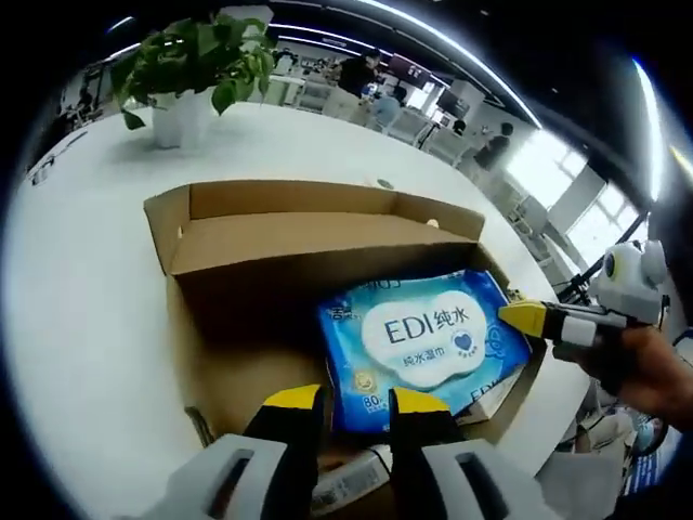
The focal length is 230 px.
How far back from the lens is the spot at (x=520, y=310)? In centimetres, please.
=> approx. 15.9 cm
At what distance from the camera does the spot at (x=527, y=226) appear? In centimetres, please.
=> approx. 214.8 cm
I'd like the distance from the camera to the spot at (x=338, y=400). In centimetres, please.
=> approx. 12.9 cm
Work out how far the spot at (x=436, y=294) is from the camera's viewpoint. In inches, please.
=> approx. 7.4 in
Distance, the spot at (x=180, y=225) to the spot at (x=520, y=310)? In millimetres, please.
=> approx. 286 mm
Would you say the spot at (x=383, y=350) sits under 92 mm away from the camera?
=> nope
